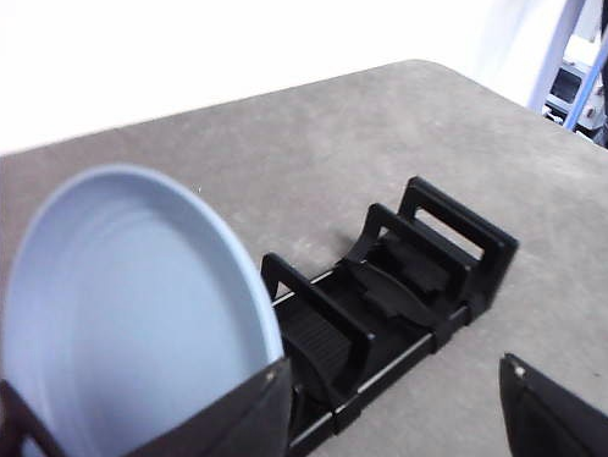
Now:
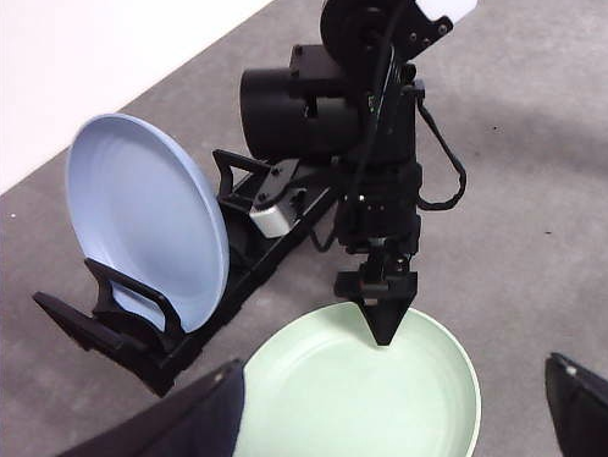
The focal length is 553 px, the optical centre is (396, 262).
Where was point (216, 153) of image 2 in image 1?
[267, 259]
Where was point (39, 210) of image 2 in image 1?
out of view
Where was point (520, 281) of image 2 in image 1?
out of view
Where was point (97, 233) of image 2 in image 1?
[36, 328]
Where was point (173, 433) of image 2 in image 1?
on the gripper
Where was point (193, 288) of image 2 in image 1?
out of view
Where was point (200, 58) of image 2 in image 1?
[261, 101]
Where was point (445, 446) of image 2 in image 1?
out of view
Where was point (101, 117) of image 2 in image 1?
[138, 174]
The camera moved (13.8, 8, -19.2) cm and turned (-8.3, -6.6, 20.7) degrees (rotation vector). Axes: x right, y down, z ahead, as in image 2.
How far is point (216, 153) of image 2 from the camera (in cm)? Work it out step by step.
Match in image 1: (267, 259)
Lens distortion: small
Corrected for the turn = (267, 259) rotated by (8.3, 6.6, -20.7) degrees = (324, 215)
Shift in x = 324 - 216 = 108 px
Pixels from centre = 324 - 396 = -72 px
Depth = (focal length * move right - pixels from centre * move ahead) / shift = (553 * 13.8 - (-72) * (-19.2)) / 108 = (7631.4 - 1382.4) / 108 = 6249 / 108 = 57.9 cm
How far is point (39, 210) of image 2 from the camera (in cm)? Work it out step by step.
Match in image 1: out of view, so can't triangulate
Depth ≈ 68.1 cm
